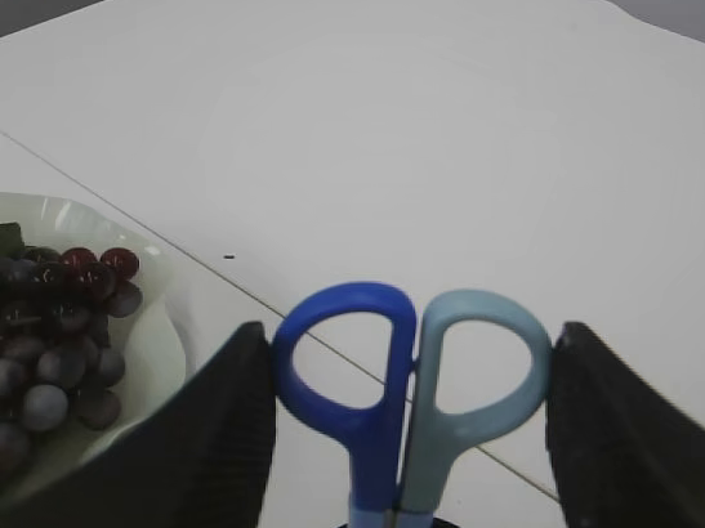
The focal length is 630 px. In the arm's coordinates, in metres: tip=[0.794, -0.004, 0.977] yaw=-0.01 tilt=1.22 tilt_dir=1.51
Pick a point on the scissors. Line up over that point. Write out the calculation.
Scissors: at (388, 510)
Going straight down, the gripper lands at: (409, 339)
Offset right in the picture ~ -0.001 m
Offset up in the picture ~ -0.018 m
Picture right, in the arm's axes = (cos(yaw), sin(yaw)) = (cos(-0.01), sin(-0.01)) = (1.000, -0.010)
Picture up, in the arm's axes = (-sin(yaw), cos(yaw)) = (0.010, 1.000)
Move = offset right * picture right + offset up * picture up = -0.001 * (1.000, -0.010) + (-0.018) * (0.010, 1.000) = (-0.001, -0.018) m
New position = tip + move = (0.794, -0.004) + (-0.001, -0.018) = (0.793, -0.022) m
Distance to move = sqrt((-0.001)**2 + (-0.018)**2) = 0.018 m
Lined up already (within 0.02 m)? 0.018 < 0.02, so yes
